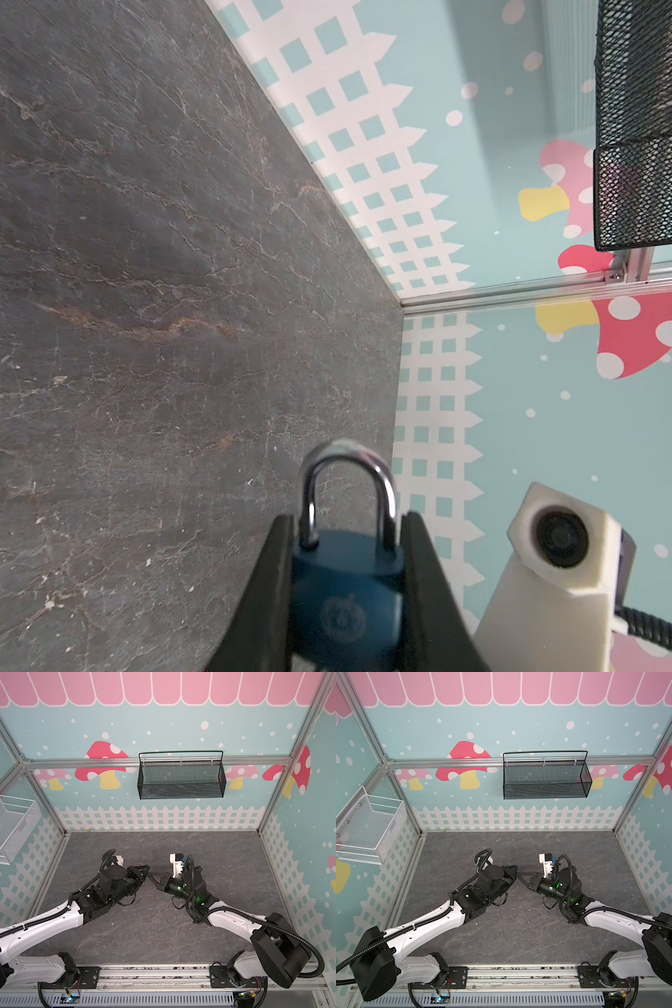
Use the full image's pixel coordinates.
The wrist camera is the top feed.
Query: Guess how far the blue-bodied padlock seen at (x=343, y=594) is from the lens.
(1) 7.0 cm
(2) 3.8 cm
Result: (1) 7.0 cm
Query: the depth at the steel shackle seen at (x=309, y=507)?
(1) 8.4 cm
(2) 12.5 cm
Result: (1) 8.4 cm
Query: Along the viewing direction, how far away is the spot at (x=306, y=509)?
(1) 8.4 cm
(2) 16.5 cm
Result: (1) 8.4 cm
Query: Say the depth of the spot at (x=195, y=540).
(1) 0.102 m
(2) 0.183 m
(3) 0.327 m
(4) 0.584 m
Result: (3) 0.327 m
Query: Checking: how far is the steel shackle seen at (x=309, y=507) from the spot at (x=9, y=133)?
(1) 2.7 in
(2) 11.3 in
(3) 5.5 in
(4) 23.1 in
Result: (2) 11.3 in
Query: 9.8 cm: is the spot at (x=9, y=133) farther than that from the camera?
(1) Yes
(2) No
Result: (1) Yes
